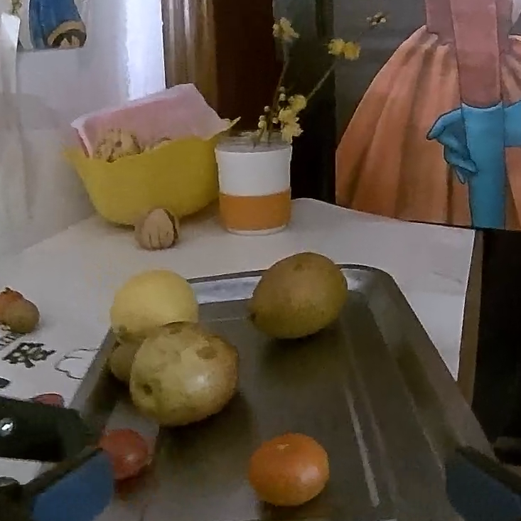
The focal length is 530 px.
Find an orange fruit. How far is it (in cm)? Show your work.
Location: (291, 463)
Edge pixels: (249, 470), (329, 470)
Apparent size = 329 − 249 = 80 px
Actual size ≈ 3.3 cm
Depth = focal length × actual size ÷ apparent size = 530 × 3.3 ÷ 80 = 21.9 cm
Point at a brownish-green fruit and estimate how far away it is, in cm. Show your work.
Location: (302, 293)
Edge pixels: (252, 320), (343, 274)
Apparent size = √((343 − 252)² + (320 − 274)²) = 102 px
Actual size ≈ 6.5 cm
Depth = focal length × actual size ÷ apparent size = 530 × 6.5 ÷ 102 = 33.8 cm
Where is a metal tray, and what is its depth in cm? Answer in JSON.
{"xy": [369, 387], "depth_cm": 29.1}
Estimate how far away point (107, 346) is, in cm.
33.5
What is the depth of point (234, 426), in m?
0.271
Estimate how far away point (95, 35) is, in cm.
60.7
